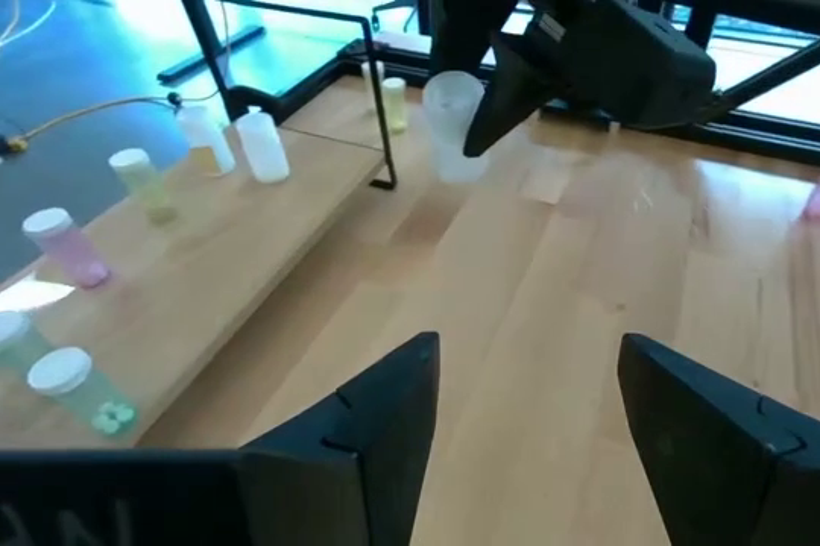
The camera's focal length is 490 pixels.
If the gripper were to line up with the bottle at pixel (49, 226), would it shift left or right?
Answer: left
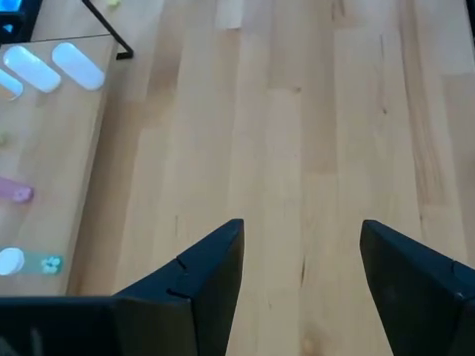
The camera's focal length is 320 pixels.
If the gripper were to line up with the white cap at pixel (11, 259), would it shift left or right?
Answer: left
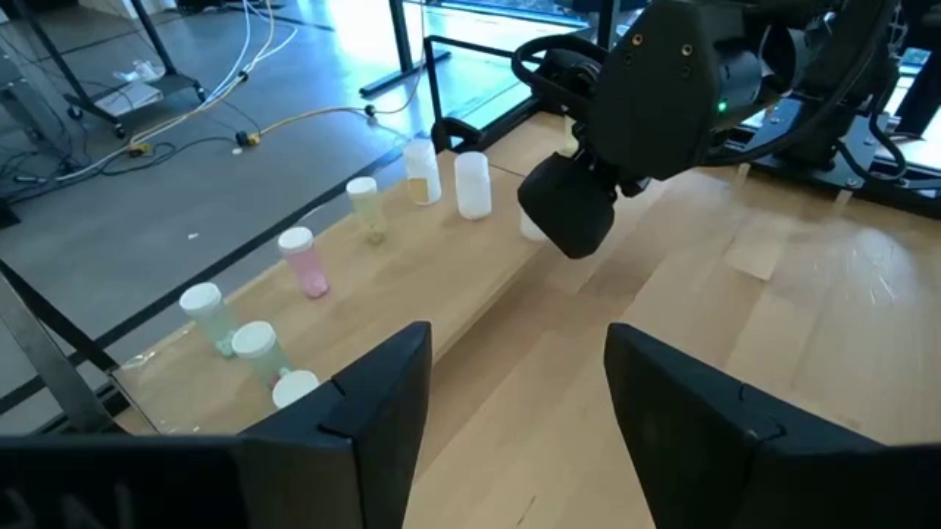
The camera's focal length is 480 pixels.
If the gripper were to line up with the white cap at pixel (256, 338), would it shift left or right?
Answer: left
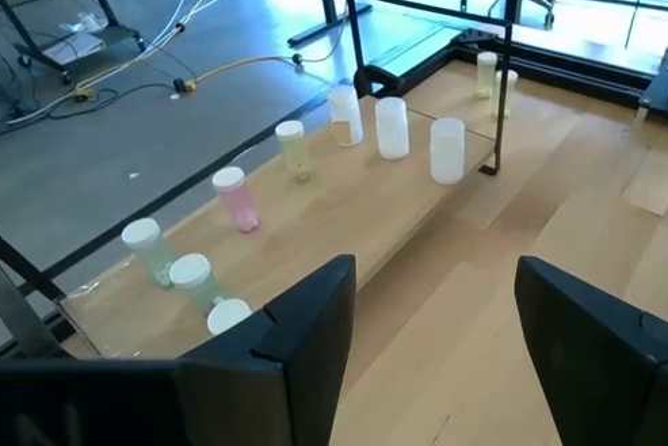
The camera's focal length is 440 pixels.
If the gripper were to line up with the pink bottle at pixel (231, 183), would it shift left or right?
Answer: left
